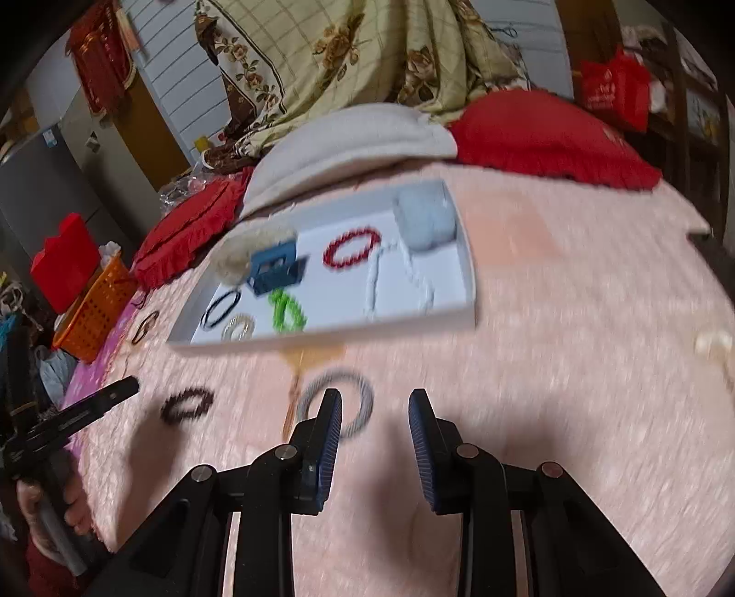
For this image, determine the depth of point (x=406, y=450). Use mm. 166 mm
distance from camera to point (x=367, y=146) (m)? 0.379 m
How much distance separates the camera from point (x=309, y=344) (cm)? 23.7 cm
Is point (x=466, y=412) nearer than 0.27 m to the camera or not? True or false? True
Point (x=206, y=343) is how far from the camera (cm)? 25.4 cm
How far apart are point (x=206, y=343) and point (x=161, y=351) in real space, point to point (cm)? 15.6 cm
